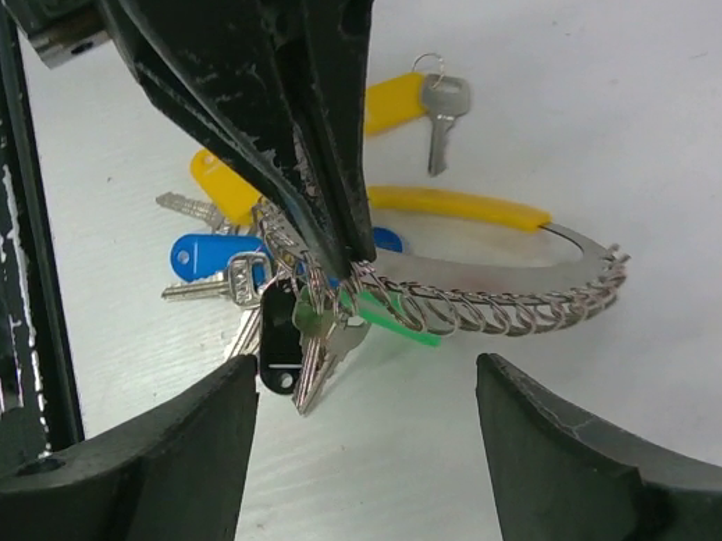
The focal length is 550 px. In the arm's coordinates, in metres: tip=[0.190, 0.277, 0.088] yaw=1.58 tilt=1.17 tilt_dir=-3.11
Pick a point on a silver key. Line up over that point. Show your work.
Silver key: pixel (444, 95)
Where the gripper would land: (378, 396)
Error right in the image ≈ 0.032 m
Error up in the image ≈ 0.144 m
Image right, in the arm's axes = (cos(yaw), sin(yaw)) = (cos(1.58), sin(1.58)) = (-0.009, 1.000)
Image up, in the arm's axes = (-sin(yaw), cos(yaw)) = (-1.000, -0.009)
Move = error right * image right + error up * image up = 0.032 * (-0.009, 1.000) + 0.144 * (-1.000, -0.009) = (-0.144, 0.031) m
New position = tip + move = (0.190, 0.277) + (-0.144, 0.031) = (0.046, 0.308) m
Length of the move = sqrt((-0.144)^2 + 0.031^2) = 0.147 m
Lined up already (within 0.02 m)? 0.147 >= 0.02, so no
